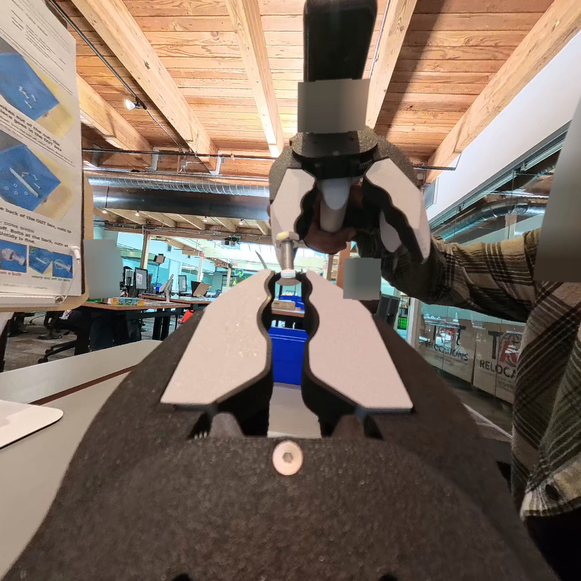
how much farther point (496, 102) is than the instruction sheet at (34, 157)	84.8 in
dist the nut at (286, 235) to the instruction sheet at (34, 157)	16.1 in
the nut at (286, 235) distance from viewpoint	5.7 in
